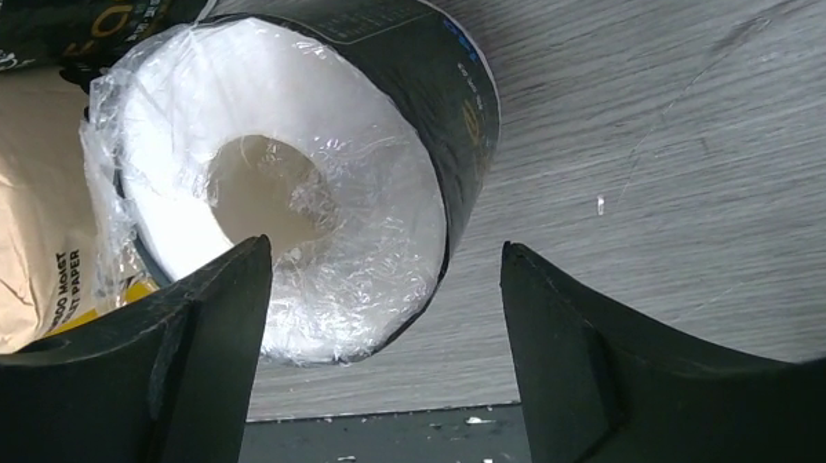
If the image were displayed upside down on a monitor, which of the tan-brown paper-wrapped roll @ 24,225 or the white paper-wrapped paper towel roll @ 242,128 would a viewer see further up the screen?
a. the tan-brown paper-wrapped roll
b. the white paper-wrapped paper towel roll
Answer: a
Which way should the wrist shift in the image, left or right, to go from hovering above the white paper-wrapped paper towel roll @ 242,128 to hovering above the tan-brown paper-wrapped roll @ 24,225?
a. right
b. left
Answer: b
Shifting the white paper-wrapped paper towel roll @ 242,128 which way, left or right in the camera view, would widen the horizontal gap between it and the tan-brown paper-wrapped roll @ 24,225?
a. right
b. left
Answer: a
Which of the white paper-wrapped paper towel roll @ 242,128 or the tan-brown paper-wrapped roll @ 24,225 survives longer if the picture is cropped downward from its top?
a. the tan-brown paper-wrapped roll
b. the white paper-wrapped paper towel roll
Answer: a
